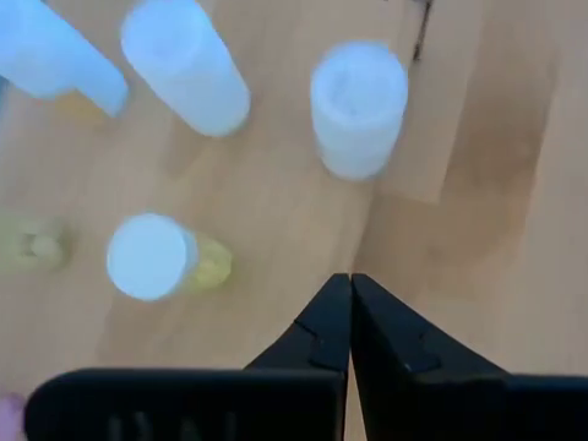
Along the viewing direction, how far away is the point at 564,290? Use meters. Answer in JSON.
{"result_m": 0.204}
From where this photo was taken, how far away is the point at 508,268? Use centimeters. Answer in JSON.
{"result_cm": 21.0}
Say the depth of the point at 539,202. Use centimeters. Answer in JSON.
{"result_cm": 21.2}
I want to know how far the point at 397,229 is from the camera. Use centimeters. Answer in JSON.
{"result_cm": 22.1}
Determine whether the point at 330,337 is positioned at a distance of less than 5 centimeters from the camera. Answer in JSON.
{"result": false}
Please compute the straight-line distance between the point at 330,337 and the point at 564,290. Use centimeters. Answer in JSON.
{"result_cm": 19.6}
